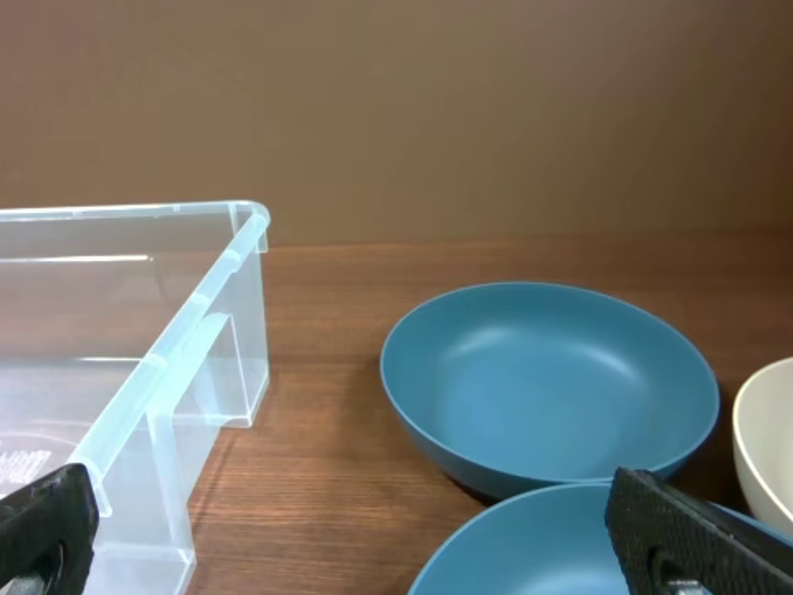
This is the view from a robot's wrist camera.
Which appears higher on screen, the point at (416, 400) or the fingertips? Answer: the point at (416, 400)
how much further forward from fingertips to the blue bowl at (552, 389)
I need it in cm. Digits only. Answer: 25.0
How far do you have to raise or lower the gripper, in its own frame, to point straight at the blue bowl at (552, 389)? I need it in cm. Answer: 14.9 down
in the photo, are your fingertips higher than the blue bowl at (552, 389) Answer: no
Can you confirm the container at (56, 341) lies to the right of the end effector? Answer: no
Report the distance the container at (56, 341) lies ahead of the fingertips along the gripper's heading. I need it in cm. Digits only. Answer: 31.6
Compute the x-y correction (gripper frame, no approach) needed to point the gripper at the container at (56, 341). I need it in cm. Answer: 26.0 left / 14.9 down
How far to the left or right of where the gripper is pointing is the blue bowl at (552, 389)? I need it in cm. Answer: 13.3 right
